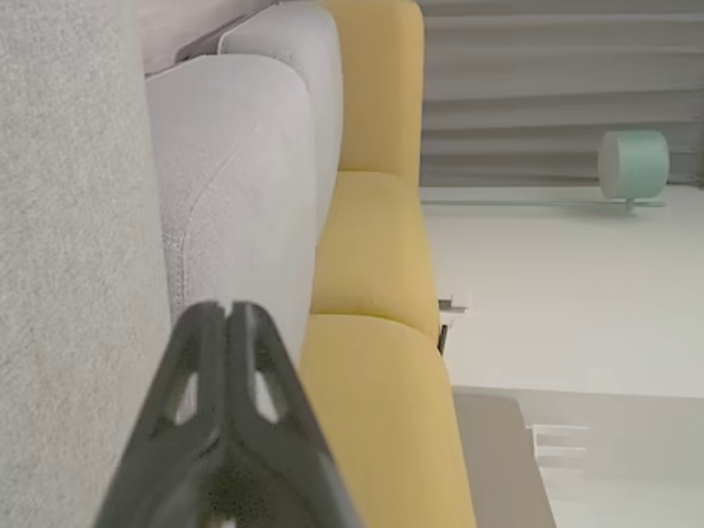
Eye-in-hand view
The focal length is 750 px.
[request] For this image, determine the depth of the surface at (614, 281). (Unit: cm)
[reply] 280.1
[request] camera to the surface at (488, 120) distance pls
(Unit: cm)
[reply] 375.5
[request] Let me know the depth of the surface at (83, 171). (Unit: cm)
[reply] 26.7
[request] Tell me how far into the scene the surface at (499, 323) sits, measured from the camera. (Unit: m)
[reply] 2.472
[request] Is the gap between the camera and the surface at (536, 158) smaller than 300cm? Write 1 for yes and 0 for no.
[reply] 0
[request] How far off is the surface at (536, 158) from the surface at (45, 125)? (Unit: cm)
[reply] 375.8
